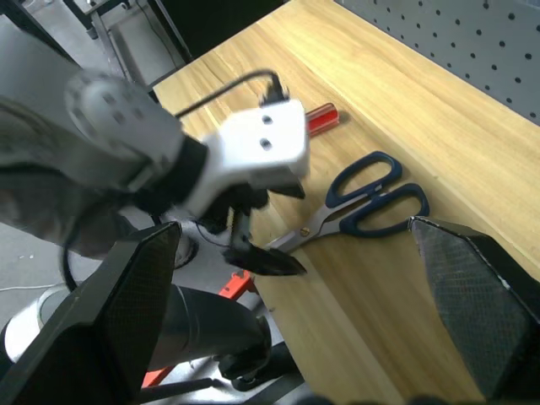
camera to the surface at (450,326) distance pls
In centimeters, please. Leave out the unit.
8.4
At what distance from the camera does the surface at (255,133) appear in centimeters? Leave out the unit.
20.4
Distance of the surface at (429,146) relative to the surface at (83,298) in centimeters? Leave out the unit.
32.1
Of the surface at (83,298) and the surface at (429,146), which one is farther from the camera?
surface at (429,146)
Work out how far the surface at (337,87) is from the surface at (105,175). In centimeters, please. Leave out the unit.
29.3
What's the depth to the surface at (105,175) in centimeters? Leave out the unit.
18.6
20 cm — is the surface at (337,87) closer than that to the camera?
no
I need the actual distance from the surface at (255,133) to the surface at (269,388), not the on-screen one. In centimeters, please. Leave out the unit.
80.3
